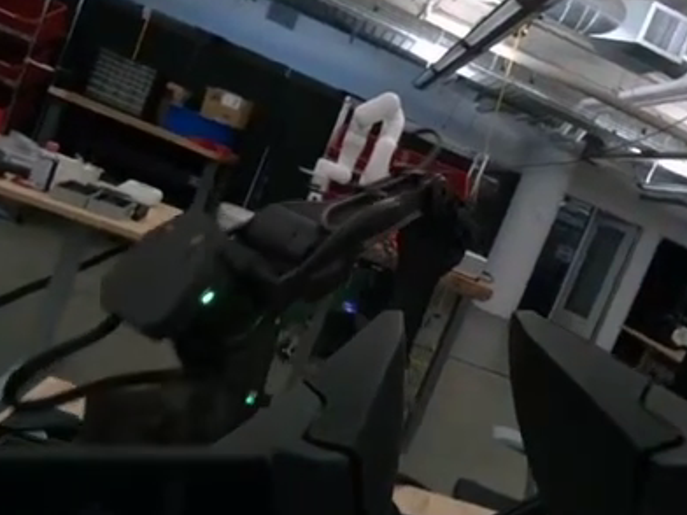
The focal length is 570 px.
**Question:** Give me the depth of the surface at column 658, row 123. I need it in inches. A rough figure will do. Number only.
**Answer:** 174

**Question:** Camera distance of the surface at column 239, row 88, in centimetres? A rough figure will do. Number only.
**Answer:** 459

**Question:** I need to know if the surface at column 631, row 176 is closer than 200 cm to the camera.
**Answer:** no

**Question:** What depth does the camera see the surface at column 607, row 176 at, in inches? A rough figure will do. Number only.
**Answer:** 207

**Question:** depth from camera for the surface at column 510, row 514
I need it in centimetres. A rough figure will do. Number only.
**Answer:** 68

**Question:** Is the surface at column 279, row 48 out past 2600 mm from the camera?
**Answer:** yes

